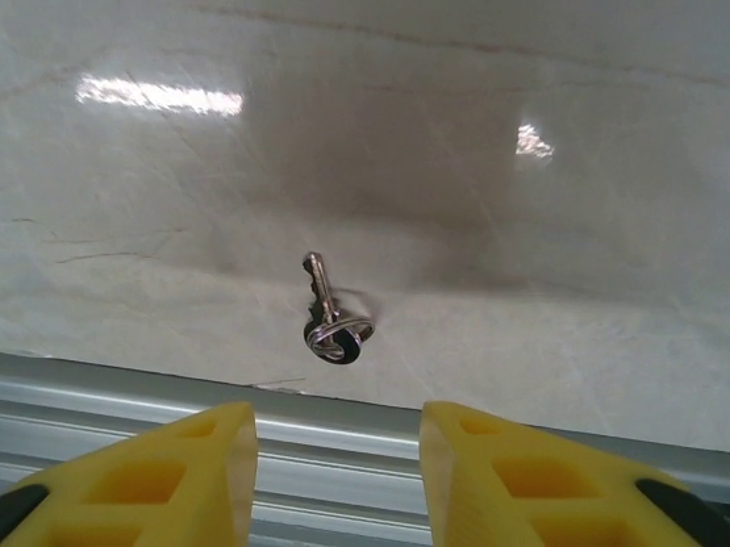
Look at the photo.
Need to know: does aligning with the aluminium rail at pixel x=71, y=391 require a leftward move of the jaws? yes
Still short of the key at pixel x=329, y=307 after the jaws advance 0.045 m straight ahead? no
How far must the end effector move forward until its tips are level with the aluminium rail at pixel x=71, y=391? 1.6 in forward.
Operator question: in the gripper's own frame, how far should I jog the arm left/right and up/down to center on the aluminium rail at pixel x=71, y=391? 2.9 in left; 1.2 in down.
